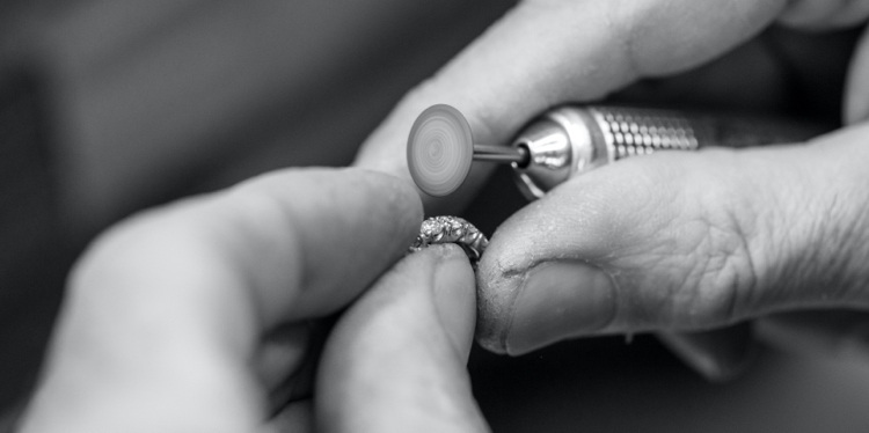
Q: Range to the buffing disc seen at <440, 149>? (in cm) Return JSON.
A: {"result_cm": 18.0}
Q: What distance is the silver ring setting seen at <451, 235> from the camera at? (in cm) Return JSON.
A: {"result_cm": 18.1}
